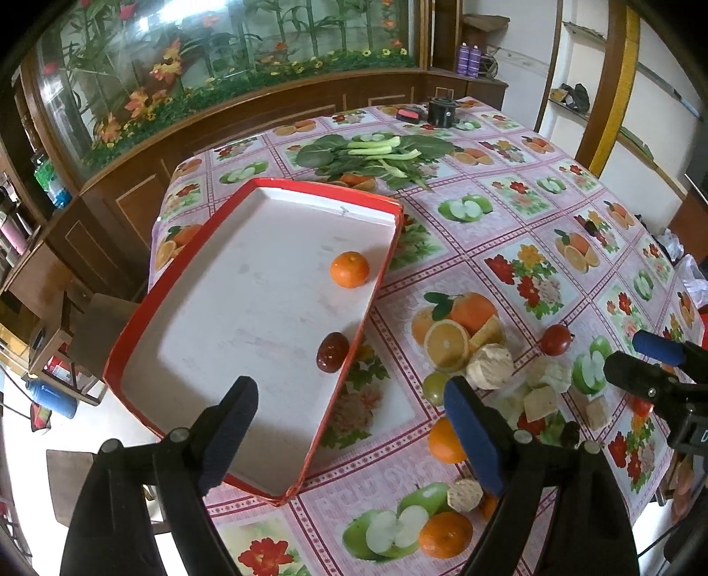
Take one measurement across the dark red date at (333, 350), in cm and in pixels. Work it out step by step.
Actual span: about 3.2 cm
Endpoints: (323, 371), (342, 333)
Span in pixels = sqrt((342 - 323)^2 + (371 - 333)^2) = 42 px
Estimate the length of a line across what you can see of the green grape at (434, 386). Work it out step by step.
Actual span: about 2.4 cm
Endpoints: (430, 403), (438, 371)
Span in pixels = sqrt((438 - 430)^2 + (403 - 371)^2) = 33 px
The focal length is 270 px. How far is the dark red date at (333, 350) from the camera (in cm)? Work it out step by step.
Depth = focal length * actual span / span in pixels = 270 * 3.2 / 42 = 20.6 cm
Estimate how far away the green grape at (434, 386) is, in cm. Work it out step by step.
Depth = focal length * actual span / span in pixels = 270 * 2.4 / 33 = 19.6 cm
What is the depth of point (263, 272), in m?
0.258
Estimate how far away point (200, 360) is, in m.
0.205
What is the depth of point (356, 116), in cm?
47.9
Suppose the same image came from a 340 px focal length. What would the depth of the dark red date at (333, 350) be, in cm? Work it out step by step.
Depth = focal length * actual span / span in pixels = 340 * 3.2 / 42 = 25.9 cm
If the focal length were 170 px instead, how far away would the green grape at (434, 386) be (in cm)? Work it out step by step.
Depth = focal length * actual span / span in pixels = 170 * 2.4 / 33 = 12.4 cm
